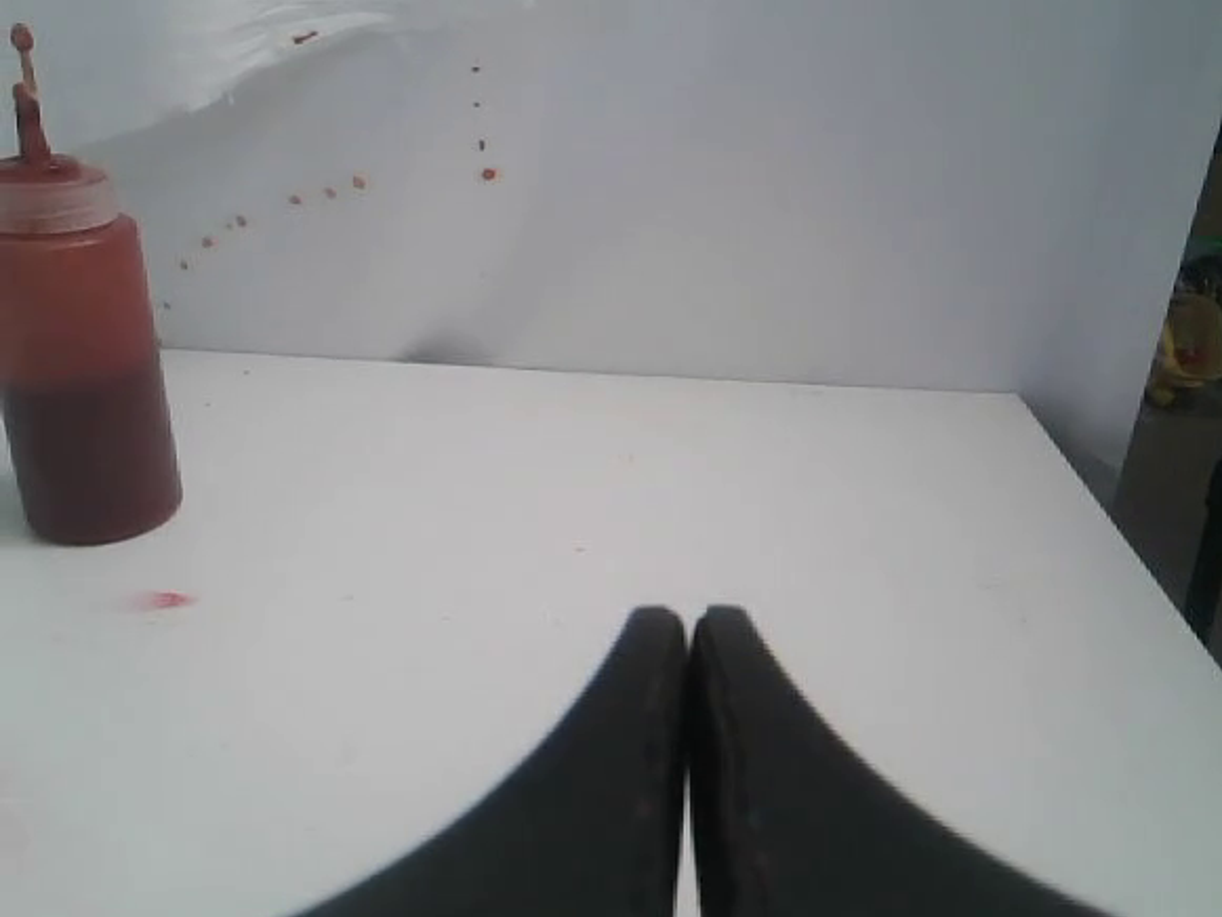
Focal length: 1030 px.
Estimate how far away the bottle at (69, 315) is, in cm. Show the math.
Actual span: about 22.6 cm
Endpoints: (29, 66), (107, 543)
Span in the image = sqrt((107 - 29)^2 + (543 - 66)^2) = 483 px
Depth = focal length * actual span / span in the image = 1030 * 22.6 / 483 = 48.2 cm
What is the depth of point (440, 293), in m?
0.72
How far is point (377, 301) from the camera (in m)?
0.72
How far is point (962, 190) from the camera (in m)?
0.67
